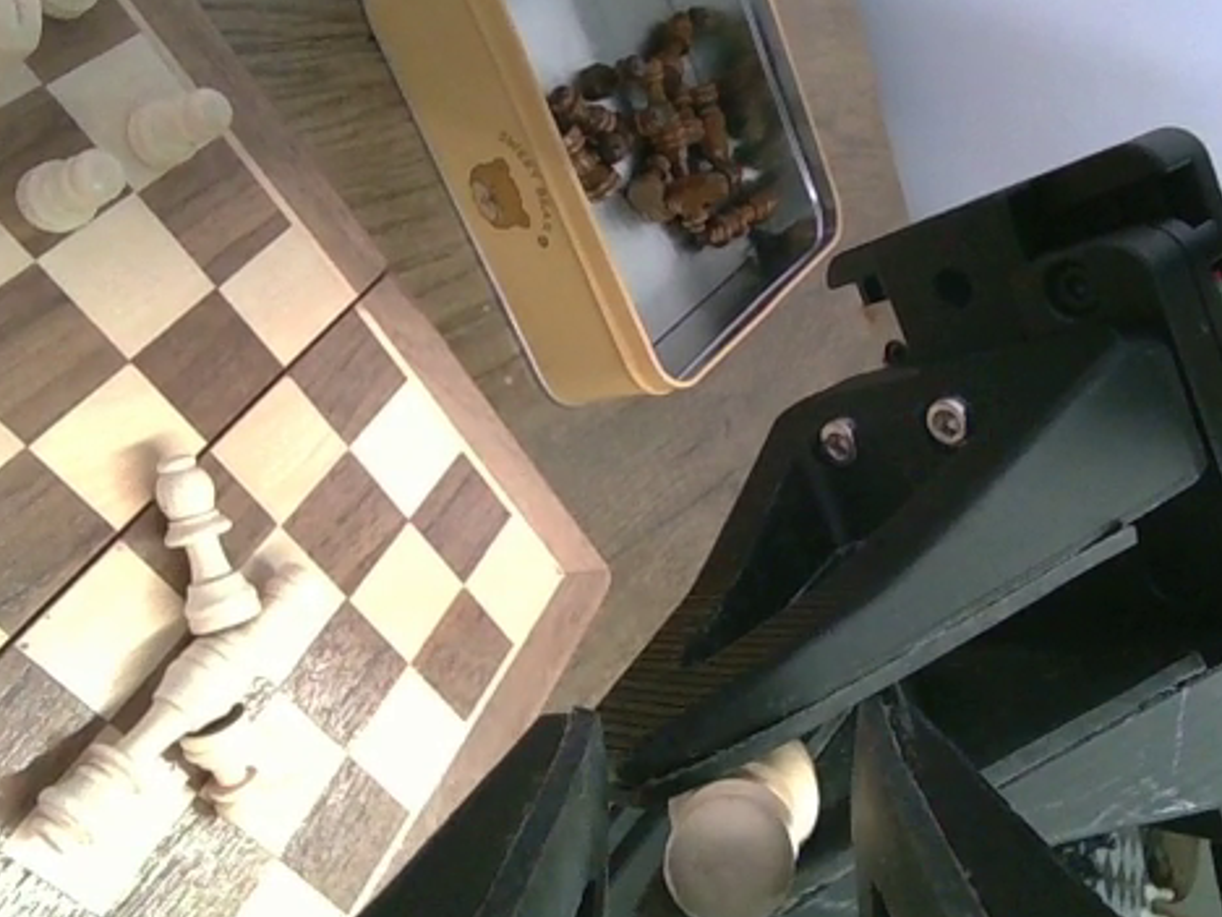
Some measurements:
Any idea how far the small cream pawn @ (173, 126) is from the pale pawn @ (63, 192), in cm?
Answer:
3.2 centimetres
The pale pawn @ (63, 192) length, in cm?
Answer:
2.4 centimetres
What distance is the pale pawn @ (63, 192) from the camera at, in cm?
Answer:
22.7 centimetres
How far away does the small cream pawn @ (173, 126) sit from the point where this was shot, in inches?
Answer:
9.7 inches
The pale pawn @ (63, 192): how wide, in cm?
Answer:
1.5 centimetres
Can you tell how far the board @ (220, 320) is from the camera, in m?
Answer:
0.267 metres
